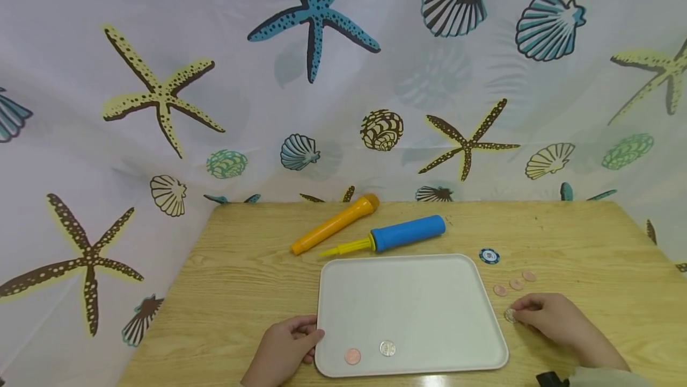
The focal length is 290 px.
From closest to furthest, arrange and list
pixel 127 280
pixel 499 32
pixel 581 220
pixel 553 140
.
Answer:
pixel 499 32, pixel 127 280, pixel 553 140, pixel 581 220

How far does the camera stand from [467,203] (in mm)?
710

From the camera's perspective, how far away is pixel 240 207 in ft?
2.389

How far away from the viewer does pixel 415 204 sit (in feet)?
2.325

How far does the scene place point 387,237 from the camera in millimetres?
583

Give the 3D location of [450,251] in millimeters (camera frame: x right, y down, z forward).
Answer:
(185, 139, 606)

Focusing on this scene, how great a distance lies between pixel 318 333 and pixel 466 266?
1.000 feet

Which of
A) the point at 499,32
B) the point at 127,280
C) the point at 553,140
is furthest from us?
the point at 553,140

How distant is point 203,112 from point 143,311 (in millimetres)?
403

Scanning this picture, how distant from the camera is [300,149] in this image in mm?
563

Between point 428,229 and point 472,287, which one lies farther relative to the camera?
point 428,229

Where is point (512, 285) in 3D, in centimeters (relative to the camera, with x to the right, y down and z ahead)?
(28.6, 19.8, 54.4)

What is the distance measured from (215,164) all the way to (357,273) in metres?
0.385

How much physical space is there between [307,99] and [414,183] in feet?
1.039

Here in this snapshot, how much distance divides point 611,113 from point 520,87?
0.623ft

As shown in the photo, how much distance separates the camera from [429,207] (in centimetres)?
69.9

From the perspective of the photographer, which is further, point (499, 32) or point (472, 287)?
point (472, 287)

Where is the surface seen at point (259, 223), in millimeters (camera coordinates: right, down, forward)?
(-251, 84, 690)

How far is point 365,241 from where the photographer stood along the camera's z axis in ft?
1.932

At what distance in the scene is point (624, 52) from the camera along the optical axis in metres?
0.445

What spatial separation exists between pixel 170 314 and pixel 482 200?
71.2 cm

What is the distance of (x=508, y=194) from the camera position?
0.694m
